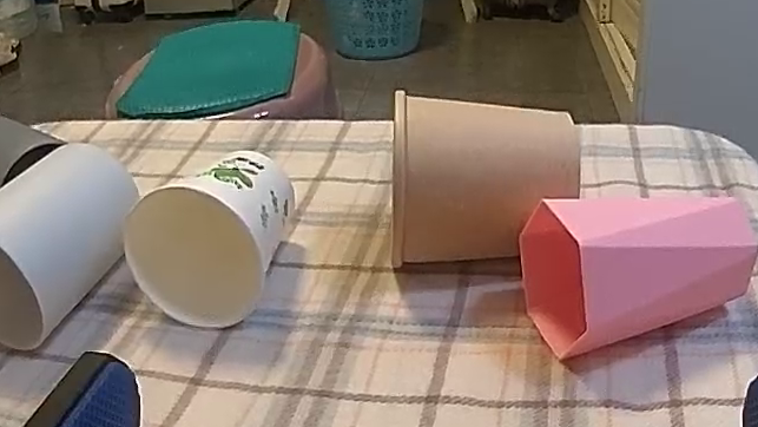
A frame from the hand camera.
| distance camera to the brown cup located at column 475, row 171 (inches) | 13.0 |
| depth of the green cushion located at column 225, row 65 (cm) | 79.0 |
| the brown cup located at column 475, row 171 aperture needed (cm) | 8.6 |
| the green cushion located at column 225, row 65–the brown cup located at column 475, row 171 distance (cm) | 53.9 |
